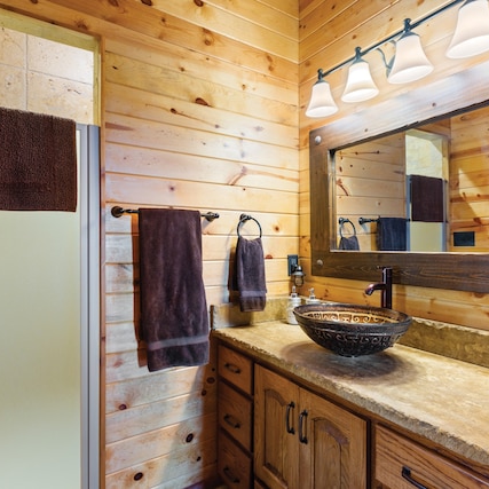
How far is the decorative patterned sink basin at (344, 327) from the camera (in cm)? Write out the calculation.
Endpoints: (293, 314), (409, 326)
Real span ≈ 39.1 cm
Apparent span = √((409 − 293)² + (326 − 314)²) = 117 px
Focal length ≈ 340 px
Depth = focal length × real span / apparent span = 340 × 39.1 / 117 = 113.6 cm
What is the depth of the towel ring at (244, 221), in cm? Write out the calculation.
Endpoints: (236, 228), (262, 228)
Real span ≈ 13.0 cm
Apparent span = 262 − 236 = 26 px
Depth = focal length × real span / apparent span = 340 × 13.0 / 26 = 170.0 cm
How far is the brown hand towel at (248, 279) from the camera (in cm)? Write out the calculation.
Endpoints: (248, 238), (252, 312)
Real span ≈ 36.5 cm
Apparent span = √((252 − 248)² + (312 − 238)²) = 74 px
Depth = focal length × real span / apparent span = 340 × 36.5 / 74 = 167.7 cm
